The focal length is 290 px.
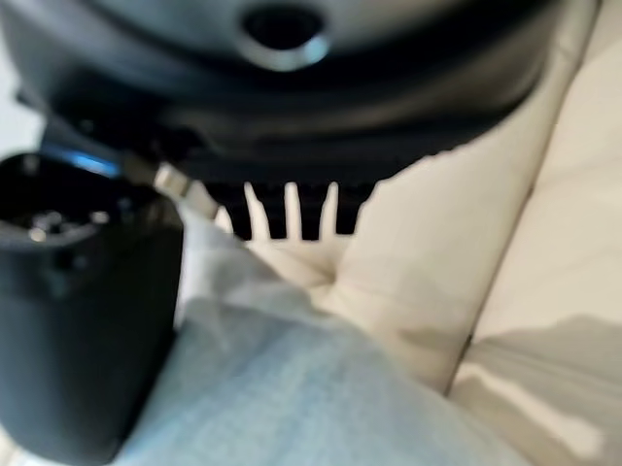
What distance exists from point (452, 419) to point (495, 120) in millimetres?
99

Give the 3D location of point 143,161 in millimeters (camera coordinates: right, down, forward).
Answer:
(-35, -17, 62)

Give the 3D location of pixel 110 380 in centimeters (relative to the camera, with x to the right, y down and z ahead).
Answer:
(-4.7, 3.2, 6.9)

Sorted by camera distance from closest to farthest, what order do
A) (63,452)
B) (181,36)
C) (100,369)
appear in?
(181,36), (100,369), (63,452)

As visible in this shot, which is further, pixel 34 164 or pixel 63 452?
pixel 63 452

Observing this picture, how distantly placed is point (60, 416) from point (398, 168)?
114 mm

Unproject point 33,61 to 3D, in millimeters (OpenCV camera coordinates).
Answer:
(-45, -29, 47)

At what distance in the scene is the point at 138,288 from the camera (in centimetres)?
6.7

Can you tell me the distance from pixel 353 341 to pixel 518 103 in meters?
0.08

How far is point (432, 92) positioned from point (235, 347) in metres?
0.08

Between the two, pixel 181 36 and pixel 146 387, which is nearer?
pixel 181 36

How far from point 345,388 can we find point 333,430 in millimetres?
12

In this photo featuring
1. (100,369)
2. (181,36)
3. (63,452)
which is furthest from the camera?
(63,452)

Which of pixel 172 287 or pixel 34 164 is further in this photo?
pixel 172 287

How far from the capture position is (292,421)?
81 millimetres

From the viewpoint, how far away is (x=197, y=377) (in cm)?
8.3

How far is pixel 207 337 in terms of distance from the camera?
88 millimetres

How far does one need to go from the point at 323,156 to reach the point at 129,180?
0.04m

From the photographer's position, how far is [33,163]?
54 millimetres

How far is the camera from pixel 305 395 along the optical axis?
84mm

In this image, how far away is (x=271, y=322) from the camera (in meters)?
0.10

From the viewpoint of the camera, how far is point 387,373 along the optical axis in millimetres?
100

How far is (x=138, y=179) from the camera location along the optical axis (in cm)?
6.2
